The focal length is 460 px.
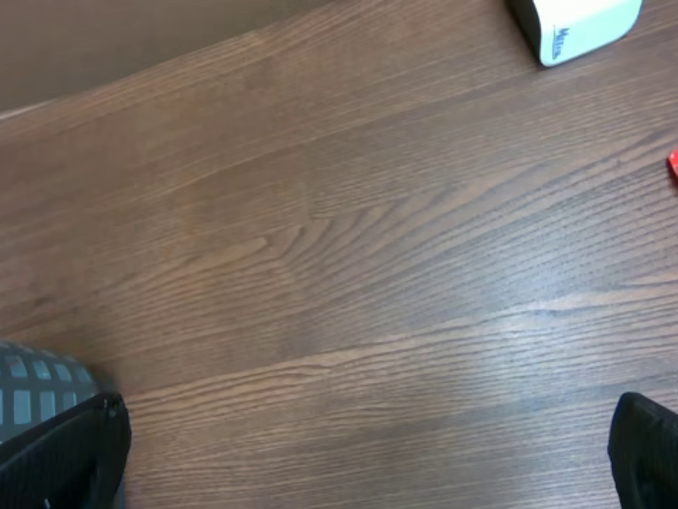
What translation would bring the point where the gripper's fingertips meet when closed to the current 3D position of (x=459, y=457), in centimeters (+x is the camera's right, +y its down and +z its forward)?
(9.1, 12.6, 25.9)

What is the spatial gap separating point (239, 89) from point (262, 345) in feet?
0.936

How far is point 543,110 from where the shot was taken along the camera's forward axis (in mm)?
414

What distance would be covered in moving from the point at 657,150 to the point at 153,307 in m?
0.490

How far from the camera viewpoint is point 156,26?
0.546 metres

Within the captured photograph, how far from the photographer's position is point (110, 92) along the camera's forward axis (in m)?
0.571

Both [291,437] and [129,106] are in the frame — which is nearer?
[291,437]

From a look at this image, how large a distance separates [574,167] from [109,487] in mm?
410

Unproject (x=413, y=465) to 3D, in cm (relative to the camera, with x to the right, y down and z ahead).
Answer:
(6.0, 16.9, 36.3)

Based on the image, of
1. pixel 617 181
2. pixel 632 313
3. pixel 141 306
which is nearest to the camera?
pixel 632 313

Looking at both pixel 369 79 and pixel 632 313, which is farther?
pixel 369 79

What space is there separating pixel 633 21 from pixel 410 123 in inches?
8.46

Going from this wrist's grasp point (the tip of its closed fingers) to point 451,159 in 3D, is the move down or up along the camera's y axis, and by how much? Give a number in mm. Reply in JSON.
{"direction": "up", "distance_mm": 123}

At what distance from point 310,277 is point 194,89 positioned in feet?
0.898

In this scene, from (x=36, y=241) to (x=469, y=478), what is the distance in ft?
1.706

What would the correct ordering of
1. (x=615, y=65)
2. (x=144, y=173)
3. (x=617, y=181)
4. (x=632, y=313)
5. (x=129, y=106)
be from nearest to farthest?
(x=632, y=313) < (x=617, y=181) < (x=615, y=65) < (x=144, y=173) < (x=129, y=106)

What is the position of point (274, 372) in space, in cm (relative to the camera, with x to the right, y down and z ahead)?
(-5.7, 10.6, 41.5)

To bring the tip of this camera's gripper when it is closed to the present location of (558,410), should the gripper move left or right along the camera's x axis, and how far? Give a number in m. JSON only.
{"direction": "right", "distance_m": 0.166}

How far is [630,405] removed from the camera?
0.268 ft

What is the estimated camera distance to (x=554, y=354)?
35.6cm

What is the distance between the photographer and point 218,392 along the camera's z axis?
1.396 ft

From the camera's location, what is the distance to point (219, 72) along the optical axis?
1.748 ft

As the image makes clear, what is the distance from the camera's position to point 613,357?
343 millimetres

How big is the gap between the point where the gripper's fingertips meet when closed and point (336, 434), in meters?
0.314

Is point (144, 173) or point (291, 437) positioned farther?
point (144, 173)

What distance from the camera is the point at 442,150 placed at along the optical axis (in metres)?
0.430

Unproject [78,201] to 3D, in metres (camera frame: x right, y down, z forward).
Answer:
(-0.297, -0.060, 0.536)
